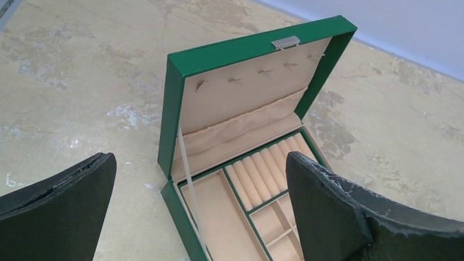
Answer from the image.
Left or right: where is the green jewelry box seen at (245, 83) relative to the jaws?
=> right
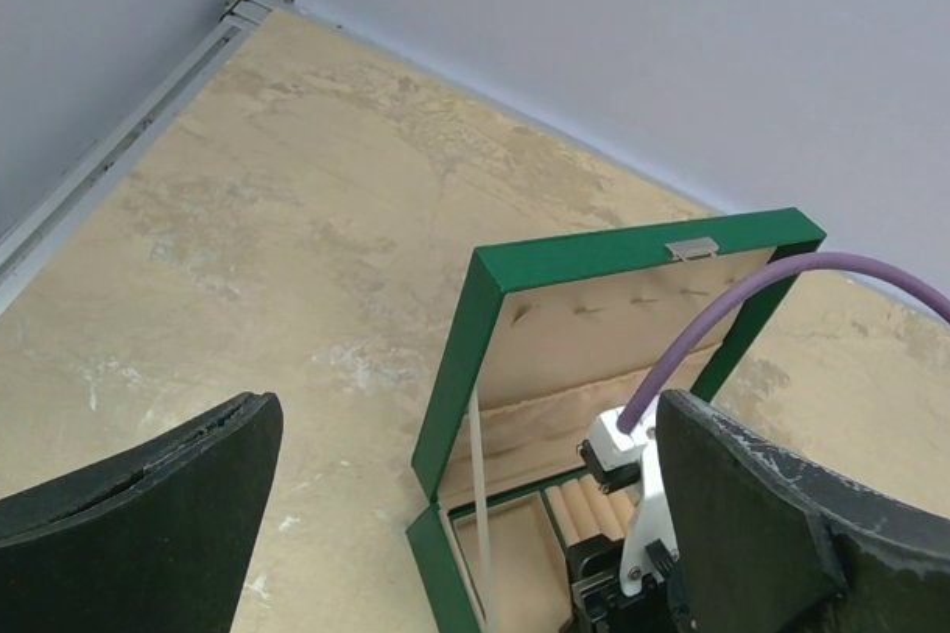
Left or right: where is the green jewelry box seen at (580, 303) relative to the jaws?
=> right
